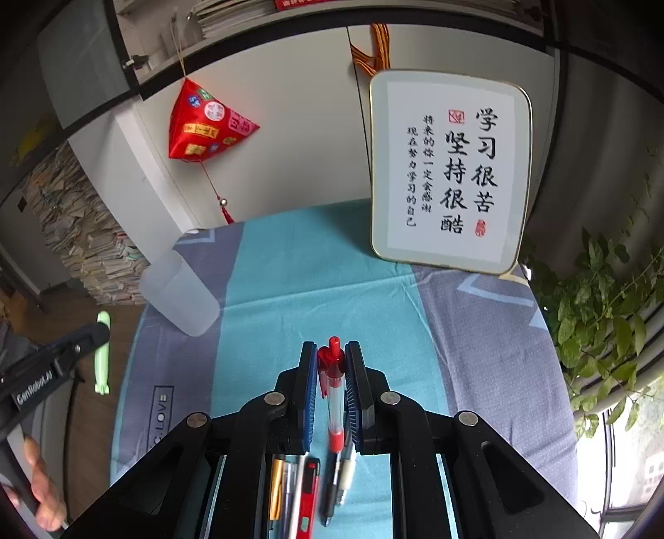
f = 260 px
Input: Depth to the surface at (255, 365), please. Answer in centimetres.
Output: 27 centimetres
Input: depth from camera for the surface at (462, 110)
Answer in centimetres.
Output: 21 centimetres
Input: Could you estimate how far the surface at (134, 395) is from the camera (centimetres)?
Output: 26 centimetres
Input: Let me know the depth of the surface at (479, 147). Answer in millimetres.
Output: 221 millimetres
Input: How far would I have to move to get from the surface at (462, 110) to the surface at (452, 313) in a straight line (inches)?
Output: 9 inches
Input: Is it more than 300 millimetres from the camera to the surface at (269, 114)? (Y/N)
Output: Y
